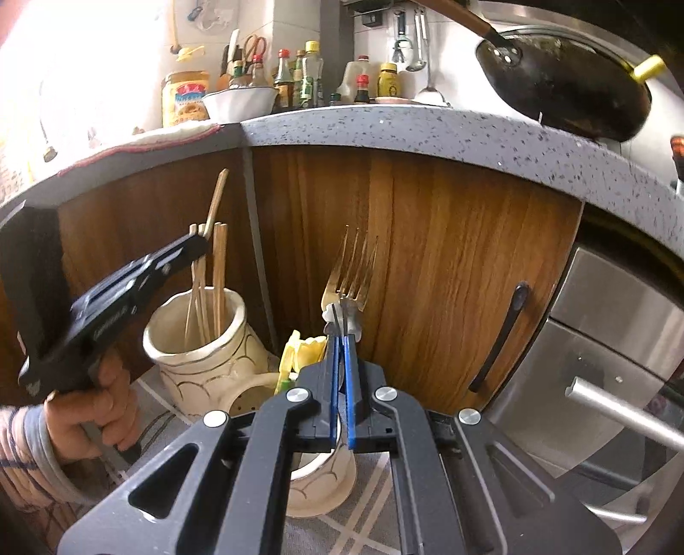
> distance from camera to point [473, 266]?
That's 23.3 centimetres.
> Does point [408, 141] or point [388, 304] sit farther from the camera?
Point [388, 304], by depth.
> What's the depth to point [340, 99]?
I'd estimate 66.6 centimetres.
> If I drew a straight line from point [388, 304] to point [388, 79], how long would it be?
Best guess: 71.4 centimetres.
